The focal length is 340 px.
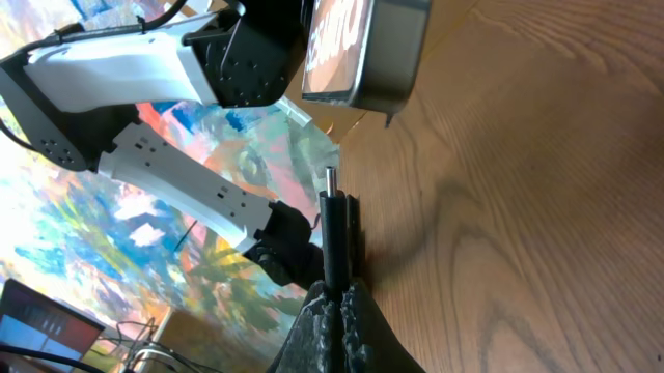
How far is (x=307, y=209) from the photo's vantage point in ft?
3.785

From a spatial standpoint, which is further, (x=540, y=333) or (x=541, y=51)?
(x=541, y=51)

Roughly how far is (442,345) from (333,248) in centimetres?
29.1

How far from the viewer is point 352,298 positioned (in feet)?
0.274

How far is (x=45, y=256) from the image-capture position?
137.3 centimetres

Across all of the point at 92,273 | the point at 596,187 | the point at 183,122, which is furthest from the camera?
the point at 92,273

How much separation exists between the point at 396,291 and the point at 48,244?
151.3 cm

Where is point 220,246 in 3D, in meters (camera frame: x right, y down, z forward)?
(-0.416, 0.234, 1.287)

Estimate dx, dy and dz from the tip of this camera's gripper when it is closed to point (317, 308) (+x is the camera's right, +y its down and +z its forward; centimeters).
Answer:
(-0.2, -0.5, -1.4)

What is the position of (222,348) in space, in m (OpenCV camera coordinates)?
(-0.533, 0.819, 1.671)

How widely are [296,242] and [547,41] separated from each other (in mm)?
450

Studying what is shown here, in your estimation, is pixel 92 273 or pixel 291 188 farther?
pixel 92 273

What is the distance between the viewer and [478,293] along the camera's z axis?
325 mm

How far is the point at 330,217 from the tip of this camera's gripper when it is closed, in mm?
27

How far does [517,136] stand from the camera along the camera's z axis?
0.410 metres

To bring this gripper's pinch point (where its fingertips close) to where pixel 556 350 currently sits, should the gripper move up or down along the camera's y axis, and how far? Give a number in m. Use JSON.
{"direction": "down", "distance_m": 0.087}

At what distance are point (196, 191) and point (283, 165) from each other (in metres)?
0.684

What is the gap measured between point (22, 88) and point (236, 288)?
125.8 cm

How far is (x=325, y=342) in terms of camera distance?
0.215 ft

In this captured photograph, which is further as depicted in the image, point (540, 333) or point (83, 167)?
point (83, 167)

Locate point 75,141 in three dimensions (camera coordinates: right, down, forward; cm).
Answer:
(-24.9, -4.3, 32.6)

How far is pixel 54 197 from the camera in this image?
3.908ft

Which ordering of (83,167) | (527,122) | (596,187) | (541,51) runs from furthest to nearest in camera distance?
1. (541,51)
2. (527,122)
3. (83,167)
4. (596,187)

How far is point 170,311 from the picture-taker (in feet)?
4.983

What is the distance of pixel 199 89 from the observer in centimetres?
25.1

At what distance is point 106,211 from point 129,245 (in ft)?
0.549

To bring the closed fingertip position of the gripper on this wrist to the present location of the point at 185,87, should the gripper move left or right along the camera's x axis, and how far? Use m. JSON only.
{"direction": "left", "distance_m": 0.110}
